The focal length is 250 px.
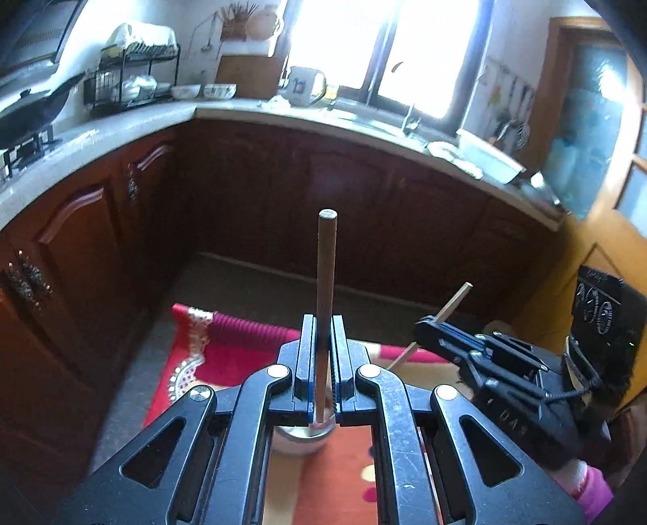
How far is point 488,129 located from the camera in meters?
1.097

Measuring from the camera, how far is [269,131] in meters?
0.796

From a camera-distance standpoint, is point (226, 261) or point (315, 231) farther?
point (226, 261)

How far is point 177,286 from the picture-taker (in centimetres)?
102.7

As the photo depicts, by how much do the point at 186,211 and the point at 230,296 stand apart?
17.42 inches

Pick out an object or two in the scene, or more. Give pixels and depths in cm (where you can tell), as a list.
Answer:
- pale L-shaped counter (133,125): 46.0 cm
- dish rack (133,77)
- dark brown stick-like utensil (326,275)
- white cup (301,441): 22.6 cm

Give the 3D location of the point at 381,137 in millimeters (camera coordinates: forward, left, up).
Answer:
(768, -200, 429)

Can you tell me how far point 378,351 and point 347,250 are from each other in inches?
28.32

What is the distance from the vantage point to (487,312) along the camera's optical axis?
124.7cm

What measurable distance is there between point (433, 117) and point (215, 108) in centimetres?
117.5

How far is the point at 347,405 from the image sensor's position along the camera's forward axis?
0.243 ft

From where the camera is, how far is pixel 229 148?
0.837 m

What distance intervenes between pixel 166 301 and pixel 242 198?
1.868 feet

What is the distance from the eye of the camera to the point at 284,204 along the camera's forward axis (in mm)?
984

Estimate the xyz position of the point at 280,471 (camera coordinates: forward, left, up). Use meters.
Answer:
(0.268, 0.062, -0.307)

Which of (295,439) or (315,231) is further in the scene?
(315,231)

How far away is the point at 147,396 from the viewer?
63.2cm

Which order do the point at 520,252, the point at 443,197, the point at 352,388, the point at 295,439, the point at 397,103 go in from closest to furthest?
1. the point at 352,388
2. the point at 295,439
3. the point at 443,197
4. the point at 520,252
5. the point at 397,103
